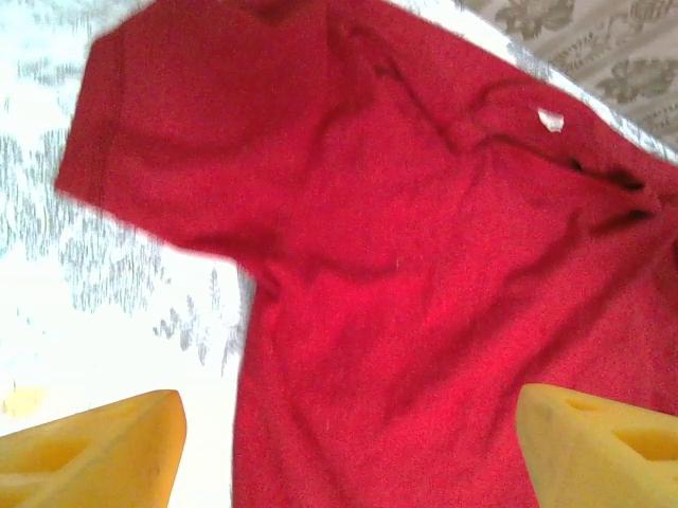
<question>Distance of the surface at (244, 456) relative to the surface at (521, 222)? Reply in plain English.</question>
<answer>They're about 11.0 inches apart.</answer>
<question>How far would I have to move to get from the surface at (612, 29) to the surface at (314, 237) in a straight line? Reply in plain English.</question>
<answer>Just about 13.4 inches.</answer>
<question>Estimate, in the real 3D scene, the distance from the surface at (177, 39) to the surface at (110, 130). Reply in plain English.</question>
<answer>Close to 2.8 inches.</answer>
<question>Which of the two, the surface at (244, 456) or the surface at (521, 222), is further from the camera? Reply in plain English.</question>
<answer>I think the surface at (521, 222).</answer>
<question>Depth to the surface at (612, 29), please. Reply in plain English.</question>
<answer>The depth is 14.6 inches.</answer>
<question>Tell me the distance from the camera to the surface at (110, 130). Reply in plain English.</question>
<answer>Somewhere near 9.3 inches.</answer>
